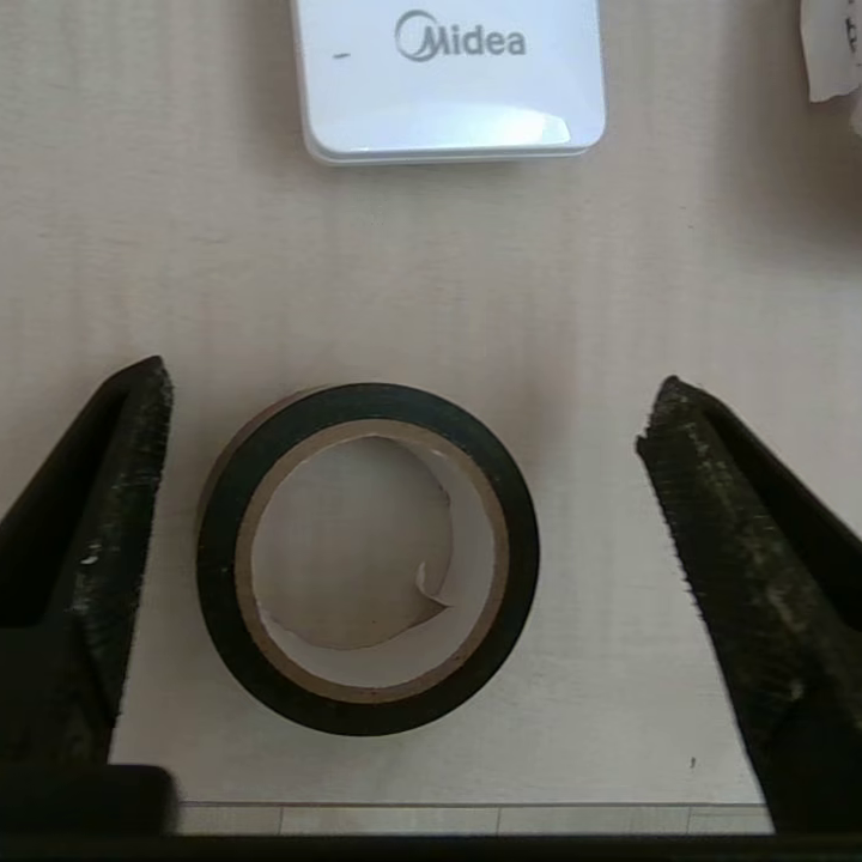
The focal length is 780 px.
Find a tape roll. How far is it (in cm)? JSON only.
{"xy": [380, 690], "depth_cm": 12.6}
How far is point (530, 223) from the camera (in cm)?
14.3
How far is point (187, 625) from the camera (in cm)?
13.5
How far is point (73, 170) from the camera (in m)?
0.127
